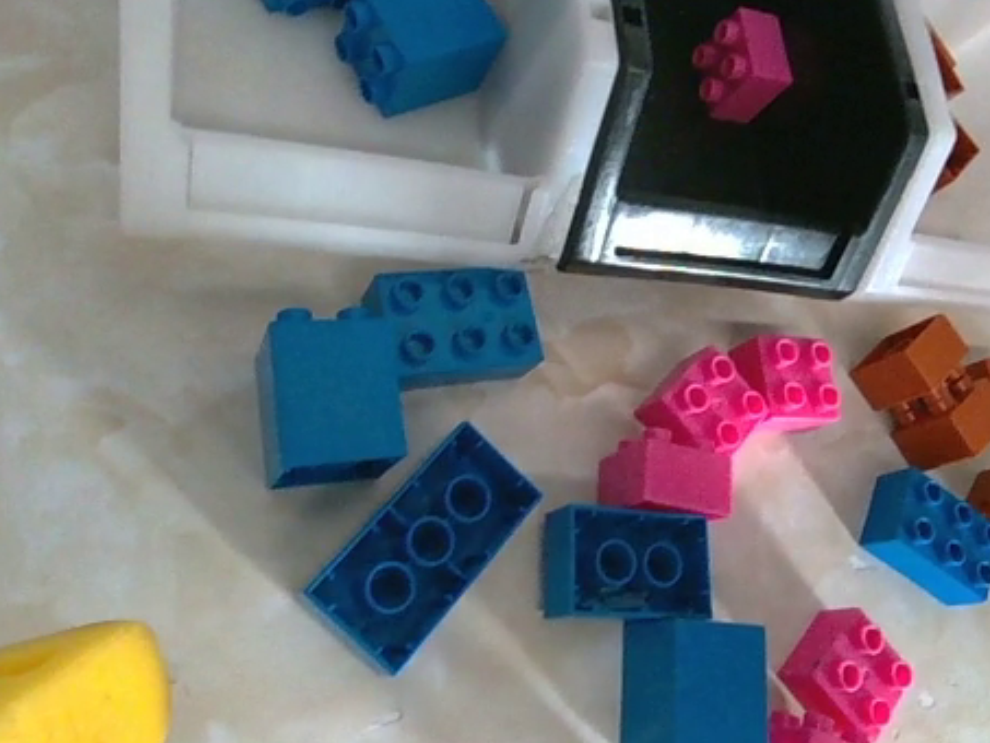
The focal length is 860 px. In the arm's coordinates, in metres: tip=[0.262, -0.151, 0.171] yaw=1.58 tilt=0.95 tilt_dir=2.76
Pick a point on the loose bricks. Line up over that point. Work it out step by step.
Loose bricks: at (623, 560)
Going straight down, the gripper lands at: (305, 694)
Error right in the picture ≈ 0.082 m
Error up in the picture ≈ 0.038 m
Picture right, in the arm's axes = (cos(yaw), sin(yaw)) = (cos(1.58), sin(1.58)) = (-0.009, 1.000)
Picture up, in the arm's axes = (-sin(yaw), cos(yaw)) = (-1.000, -0.009)
Move = error right × picture right + error up × picture up = 0.082 × (-0.009, 1.000) + 0.038 × (-1.000, -0.009) = (-0.039, 0.082) m
New position = tip + move = (0.262, -0.151) + (-0.039, 0.082) = (0.223, -0.069) m
Distance to move = √((-0.039)² + 0.082²) = 0.091 m
Lined up already (within 0.02 m)? 0.091 ≥ 0.02, so no
